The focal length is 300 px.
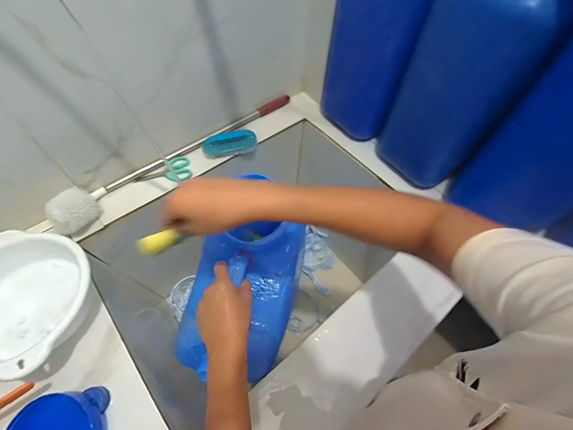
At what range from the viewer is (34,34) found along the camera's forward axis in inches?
15.98

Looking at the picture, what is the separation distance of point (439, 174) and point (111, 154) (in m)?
0.678

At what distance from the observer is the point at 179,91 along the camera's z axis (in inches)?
23.75

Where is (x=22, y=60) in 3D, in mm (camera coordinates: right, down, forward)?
(-362, -213, 410)

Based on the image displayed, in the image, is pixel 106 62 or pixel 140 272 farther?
pixel 140 272

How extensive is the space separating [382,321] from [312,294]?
0.458m

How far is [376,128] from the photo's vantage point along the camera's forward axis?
2.185 feet

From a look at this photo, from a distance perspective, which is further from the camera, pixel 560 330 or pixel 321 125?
pixel 321 125

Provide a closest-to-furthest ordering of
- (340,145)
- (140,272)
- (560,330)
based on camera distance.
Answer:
(560,330)
(340,145)
(140,272)

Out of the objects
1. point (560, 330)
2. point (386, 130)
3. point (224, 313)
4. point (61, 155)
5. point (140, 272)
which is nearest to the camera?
point (560, 330)

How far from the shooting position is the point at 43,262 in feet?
1.677

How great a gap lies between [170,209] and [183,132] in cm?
40.5

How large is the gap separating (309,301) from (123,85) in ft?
2.441

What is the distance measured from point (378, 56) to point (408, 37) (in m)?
0.067

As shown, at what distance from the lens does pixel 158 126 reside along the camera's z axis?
2.036ft

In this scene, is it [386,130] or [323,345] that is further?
[386,130]

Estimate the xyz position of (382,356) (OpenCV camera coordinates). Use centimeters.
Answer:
(15.7, 23.2, 48.9)

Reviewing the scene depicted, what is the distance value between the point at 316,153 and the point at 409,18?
1.230 feet

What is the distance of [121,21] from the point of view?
46.9cm

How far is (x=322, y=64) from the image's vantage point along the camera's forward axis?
0.736 metres

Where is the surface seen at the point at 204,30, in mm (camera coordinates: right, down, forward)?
(-149, -337, 543)

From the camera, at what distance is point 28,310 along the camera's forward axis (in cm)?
48.1

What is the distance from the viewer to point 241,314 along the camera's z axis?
0.402 metres
